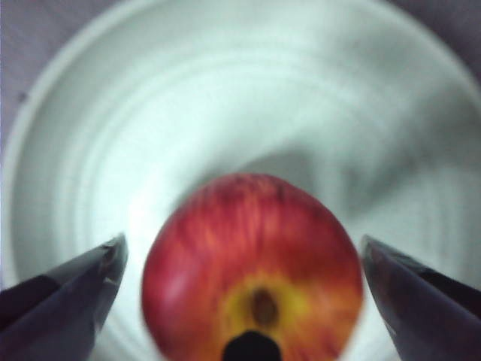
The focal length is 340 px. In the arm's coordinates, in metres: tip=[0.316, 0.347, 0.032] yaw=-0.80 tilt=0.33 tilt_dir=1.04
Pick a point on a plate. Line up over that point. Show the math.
Plate: pixel (226, 98)
Spot straight below the gripper: (246, 245)
Error right in the image ≈ -0.011 m
Error up in the image ≈ 0.059 m
Image right, in the arm's axes = (cos(yaw), sin(yaw)) = (cos(-0.80), sin(-0.80)) = (0.697, -0.717)
Image up, in the arm's axes = (-sin(yaw), cos(yaw)) = (0.717, 0.697)
Move = error right × image right + error up × image up = -0.011 × (0.697, -0.717) + 0.059 × (0.717, 0.697) = (0.035, 0.049) m
New position = tip + move = (0.316, 0.347) + (0.035, 0.049) = (0.351, 0.396) m
Length of the move = √(0.035² + 0.049²) = 0.060 m
Lined up already (within 0.02 m)? 0.060 ≥ 0.02, so no
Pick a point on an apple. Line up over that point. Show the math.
Apple: pixel (252, 266)
Spot straight below the gripper: (246, 245)
Error right in the image ≈ 0.006 m
Error up in the image ≈ 0.007 m (measured parallel to the ground, though from here the point appears below the landing spot)
Image right, in the arm's axes = (cos(yaw), sin(yaw)) = (cos(-0.80), sin(-0.80)) = (0.697, -0.717)
Image up, in the arm's axes = (-sin(yaw), cos(yaw)) = (0.717, 0.697)
Move = error right × image right + error up × image up = 0.006 × (0.697, -0.717) + 0.007 × (0.717, 0.697) = (0.009, 0.001) m
New position = tip + move = (0.316, 0.347) + (0.009, 0.001) = (0.325, 0.348) m
Length of the move = √(0.009² + 0.001²) = 0.009 m
Lined up already (within 0.02 m)? 0.009 < 0.02, so yes
